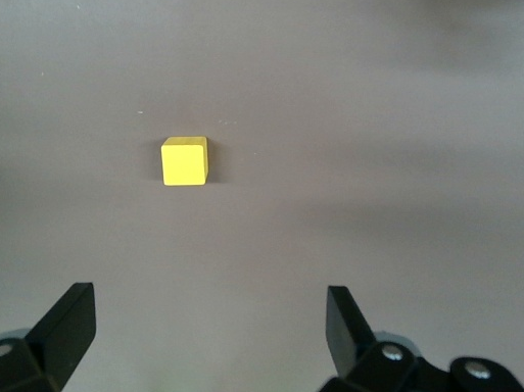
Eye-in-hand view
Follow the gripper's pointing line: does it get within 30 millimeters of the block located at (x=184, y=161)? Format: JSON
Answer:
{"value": false}
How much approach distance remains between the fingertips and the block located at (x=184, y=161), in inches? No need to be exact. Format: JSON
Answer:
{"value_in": 12}
